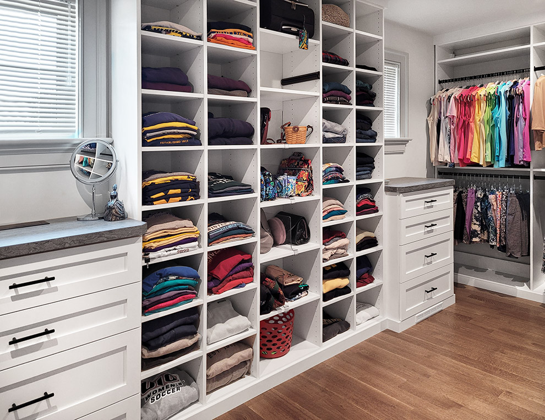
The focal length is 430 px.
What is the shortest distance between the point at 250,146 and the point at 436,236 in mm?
1983

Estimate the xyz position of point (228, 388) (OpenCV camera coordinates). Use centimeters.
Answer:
(-24, 99, 236)

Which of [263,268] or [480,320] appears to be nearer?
[263,268]

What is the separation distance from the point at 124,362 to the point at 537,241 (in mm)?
3774

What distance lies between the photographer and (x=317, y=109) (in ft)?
8.98

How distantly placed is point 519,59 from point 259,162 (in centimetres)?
324

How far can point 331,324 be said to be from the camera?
3020mm

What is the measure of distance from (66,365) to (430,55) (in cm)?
424

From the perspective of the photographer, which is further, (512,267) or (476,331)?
(512,267)

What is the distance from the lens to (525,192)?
402cm

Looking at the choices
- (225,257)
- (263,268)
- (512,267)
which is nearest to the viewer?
(225,257)

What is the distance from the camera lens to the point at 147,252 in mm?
1999

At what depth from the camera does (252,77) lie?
239 centimetres

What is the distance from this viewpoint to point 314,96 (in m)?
2.73

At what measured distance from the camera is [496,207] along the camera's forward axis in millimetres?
3994

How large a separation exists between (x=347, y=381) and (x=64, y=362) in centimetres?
162

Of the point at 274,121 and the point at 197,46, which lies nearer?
the point at 197,46

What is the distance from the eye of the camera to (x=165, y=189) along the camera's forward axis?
204 cm

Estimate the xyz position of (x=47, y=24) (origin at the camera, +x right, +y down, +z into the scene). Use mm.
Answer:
(-1077, -889, 2053)

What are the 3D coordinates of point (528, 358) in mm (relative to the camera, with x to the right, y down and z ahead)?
(1687, 981, 2828)

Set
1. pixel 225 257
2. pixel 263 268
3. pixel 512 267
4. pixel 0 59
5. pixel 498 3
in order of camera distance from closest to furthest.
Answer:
pixel 0 59 < pixel 225 257 < pixel 263 268 < pixel 498 3 < pixel 512 267

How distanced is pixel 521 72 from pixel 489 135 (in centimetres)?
73

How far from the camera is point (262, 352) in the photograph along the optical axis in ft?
8.82
